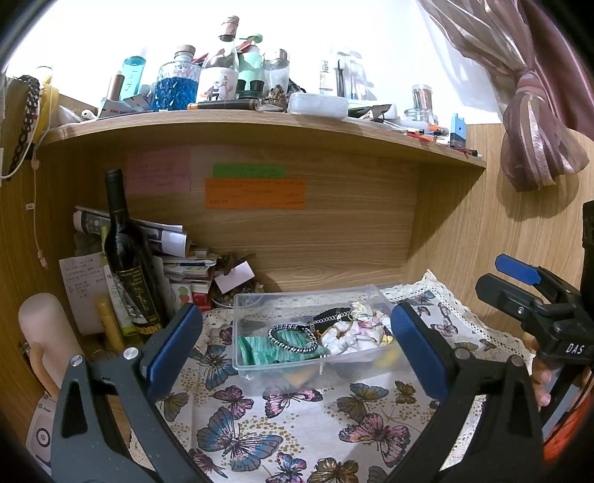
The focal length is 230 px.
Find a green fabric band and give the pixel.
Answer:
(267, 350)

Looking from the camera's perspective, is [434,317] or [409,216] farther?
[409,216]

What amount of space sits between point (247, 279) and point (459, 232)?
464 mm

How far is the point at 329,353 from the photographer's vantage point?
27.7 centimetres

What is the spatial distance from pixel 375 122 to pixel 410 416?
1.284ft

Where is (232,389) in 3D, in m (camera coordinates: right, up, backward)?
(-0.086, -0.202, -0.252)

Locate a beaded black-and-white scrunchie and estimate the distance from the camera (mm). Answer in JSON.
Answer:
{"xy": [293, 340], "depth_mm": 274}

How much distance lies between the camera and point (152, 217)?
15.76 inches

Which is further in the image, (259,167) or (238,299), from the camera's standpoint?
(259,167)

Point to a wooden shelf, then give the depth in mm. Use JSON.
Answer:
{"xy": [259, 126], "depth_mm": 236}

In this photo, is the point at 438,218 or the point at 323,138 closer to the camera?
the point at 323,138

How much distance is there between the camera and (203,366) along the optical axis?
0.926 feet

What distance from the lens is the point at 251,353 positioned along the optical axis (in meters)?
0.256

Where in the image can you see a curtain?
(538, 111)

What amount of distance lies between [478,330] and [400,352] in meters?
0.248

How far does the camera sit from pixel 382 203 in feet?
1.738

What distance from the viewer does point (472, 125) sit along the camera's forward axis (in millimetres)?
334

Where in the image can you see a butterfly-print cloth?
(297, 438)

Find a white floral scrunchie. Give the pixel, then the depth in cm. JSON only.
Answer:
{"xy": [356, 333], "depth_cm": 27.4}

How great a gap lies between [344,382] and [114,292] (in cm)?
37.9

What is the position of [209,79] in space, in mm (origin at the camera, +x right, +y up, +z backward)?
(-105, 193, -210)

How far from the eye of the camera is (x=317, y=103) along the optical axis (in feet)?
0.677

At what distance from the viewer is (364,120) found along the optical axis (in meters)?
0.250
